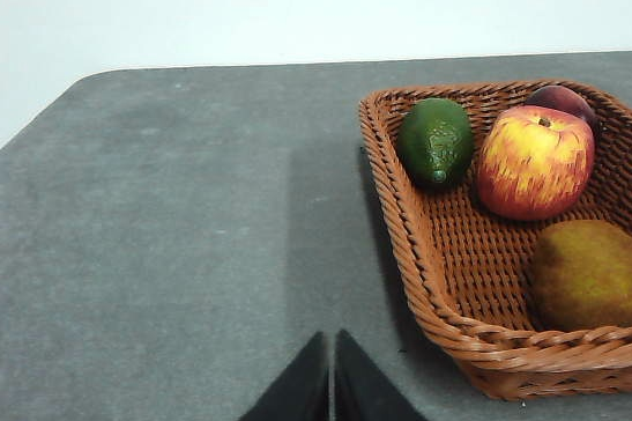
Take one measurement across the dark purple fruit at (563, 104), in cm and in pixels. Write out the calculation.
Actual size ~ 4.8 cm
Edge pixels: (536, 90), (597, 122)
Apparent size = sqrt((597 - 536)**2 + (122 - 90)**2) = 69 px
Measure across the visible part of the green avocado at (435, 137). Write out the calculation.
Actual size ~ 7.0 cm
Edge pixels: (435, 97), (435, 189)
Apparent size = 189 - 97 = 92 px
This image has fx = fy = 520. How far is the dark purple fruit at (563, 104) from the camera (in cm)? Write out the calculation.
Distance = focal length * actual size / apparent size = 520 * 4.8 / 69 = 36.2 cm
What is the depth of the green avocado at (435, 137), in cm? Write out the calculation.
Distance = focal length * actual size / apparent size = 520 * 7.0 / 92 = 39.6 cm
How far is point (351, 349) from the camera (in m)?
0.11
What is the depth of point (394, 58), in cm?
69.2
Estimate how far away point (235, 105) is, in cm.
57.3
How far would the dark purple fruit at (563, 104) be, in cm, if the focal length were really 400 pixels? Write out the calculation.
Distance = focal length * actual size / apparent size = 400 * 4.8 / 69 = 27.8 cm
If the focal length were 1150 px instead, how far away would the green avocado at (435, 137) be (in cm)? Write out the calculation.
Distance = focal length * actual size / apparent size = 1150 * 7.0 / 92 = 87.5 cm
